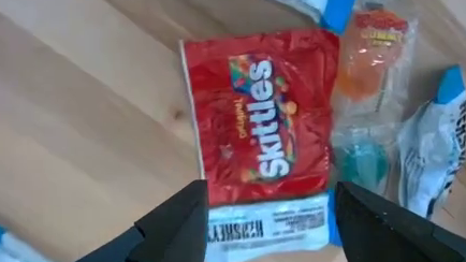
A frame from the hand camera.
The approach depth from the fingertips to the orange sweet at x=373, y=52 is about 7.4 cm.
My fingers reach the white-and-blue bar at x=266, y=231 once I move 0.1 cm to the left, 5.4 cm down and 6.1 cm forward.
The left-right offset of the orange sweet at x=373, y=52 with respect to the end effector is 4.8 cm to the right.
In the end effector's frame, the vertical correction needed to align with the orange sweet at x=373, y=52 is 3.7 cm up.
